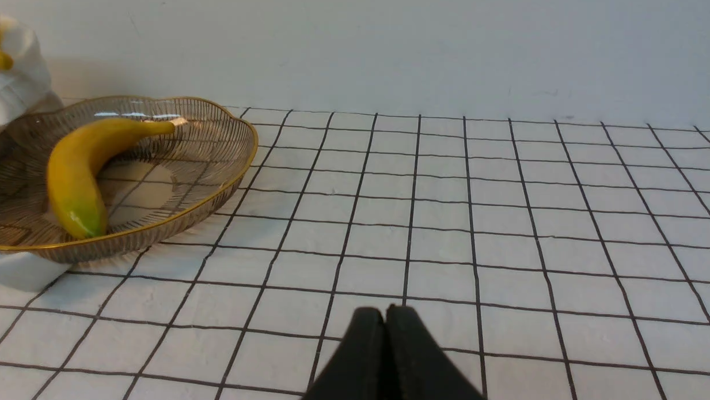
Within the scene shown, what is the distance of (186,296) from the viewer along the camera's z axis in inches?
13.67

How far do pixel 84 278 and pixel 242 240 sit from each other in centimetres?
10.8

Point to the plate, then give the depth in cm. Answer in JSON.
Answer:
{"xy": [218, 172], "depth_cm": 46.9}

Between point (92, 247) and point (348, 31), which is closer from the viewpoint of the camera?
point (92, 247)

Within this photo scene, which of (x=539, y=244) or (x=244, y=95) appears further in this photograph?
(x=244, y=95)

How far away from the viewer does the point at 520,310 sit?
33.0 centimetres

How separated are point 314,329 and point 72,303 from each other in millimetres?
161

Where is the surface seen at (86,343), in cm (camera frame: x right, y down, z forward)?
(-16.0, 8.6, 31.6)

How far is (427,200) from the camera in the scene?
441mm

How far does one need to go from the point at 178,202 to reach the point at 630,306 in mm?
342

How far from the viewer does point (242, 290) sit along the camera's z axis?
0.351 meters

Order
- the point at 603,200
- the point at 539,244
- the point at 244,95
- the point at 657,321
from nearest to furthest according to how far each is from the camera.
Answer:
the point at 657,321 < the point at 539,244 < the point at 603,200 < the point at 244,95

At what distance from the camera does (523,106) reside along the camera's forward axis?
56.4 centimetres

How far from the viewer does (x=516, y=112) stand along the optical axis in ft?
1.868

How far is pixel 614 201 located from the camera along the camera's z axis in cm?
43.6

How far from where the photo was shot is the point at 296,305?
33.8cm

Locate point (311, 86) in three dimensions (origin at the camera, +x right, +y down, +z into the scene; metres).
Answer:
(-0.049, -0.126, 0.585)

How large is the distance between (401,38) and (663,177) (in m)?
0.281
